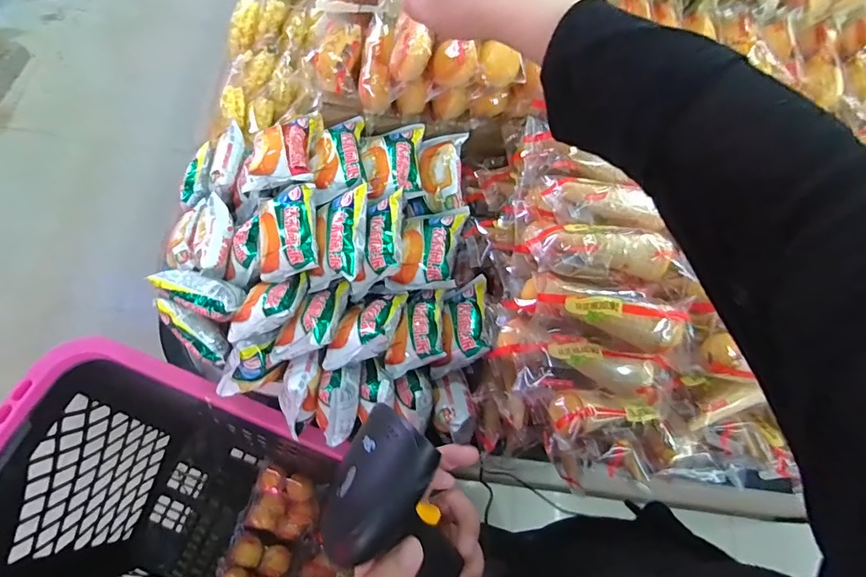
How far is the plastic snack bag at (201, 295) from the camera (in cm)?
48.6
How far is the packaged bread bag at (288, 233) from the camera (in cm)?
47.5
